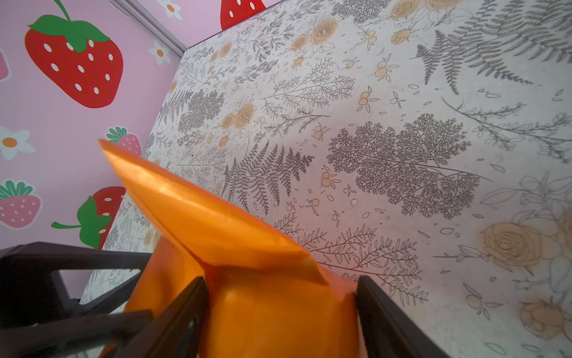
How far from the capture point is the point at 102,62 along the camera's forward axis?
52.1cm

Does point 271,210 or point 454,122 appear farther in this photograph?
point 271,210

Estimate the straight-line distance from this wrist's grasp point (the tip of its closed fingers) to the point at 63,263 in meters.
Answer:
0.135

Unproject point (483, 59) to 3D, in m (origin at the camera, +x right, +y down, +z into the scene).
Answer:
(0.180, -0.097, 0.180)

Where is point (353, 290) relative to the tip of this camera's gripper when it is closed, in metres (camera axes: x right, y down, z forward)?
(0.033, 0.001, 0.001)

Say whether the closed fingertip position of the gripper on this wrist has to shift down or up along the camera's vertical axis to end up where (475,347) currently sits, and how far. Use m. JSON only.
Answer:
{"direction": "down", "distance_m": 0.054}

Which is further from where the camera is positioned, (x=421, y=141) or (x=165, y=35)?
(x=165, y=35)

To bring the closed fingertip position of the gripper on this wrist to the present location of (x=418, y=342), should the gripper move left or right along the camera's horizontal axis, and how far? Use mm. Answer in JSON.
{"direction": "right", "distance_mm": 40}

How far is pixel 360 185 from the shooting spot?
0.204 metres

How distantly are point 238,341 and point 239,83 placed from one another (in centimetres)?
38.8

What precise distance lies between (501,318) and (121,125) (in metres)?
0.769

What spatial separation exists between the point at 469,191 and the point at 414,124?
7.1 centimetres

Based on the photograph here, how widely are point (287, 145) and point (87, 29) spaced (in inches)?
24.16

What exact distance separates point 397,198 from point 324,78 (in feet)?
0.580

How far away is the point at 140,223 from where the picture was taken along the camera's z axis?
433 millimetres

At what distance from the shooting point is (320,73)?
281 millimetres

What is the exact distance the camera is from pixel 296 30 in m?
0.342

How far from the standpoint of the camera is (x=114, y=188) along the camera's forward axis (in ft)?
1.861

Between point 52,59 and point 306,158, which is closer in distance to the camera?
point 306,158

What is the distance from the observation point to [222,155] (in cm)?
34.7

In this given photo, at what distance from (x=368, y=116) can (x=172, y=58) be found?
69.3 centimetres

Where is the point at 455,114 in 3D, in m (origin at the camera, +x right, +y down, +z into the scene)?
(0.154, -0.051, 0.178)

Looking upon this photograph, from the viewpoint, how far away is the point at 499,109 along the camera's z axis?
0.162 metres

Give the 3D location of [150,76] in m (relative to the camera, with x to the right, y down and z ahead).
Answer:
(-0.403, -0.281, 0.611)

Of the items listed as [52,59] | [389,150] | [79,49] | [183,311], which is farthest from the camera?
[79,49]

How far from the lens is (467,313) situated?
0.138 metres

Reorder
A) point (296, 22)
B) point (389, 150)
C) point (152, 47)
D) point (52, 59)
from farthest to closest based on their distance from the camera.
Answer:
point (152, 47) > point (52, 59) > point (296, 22) > point (389, 150)
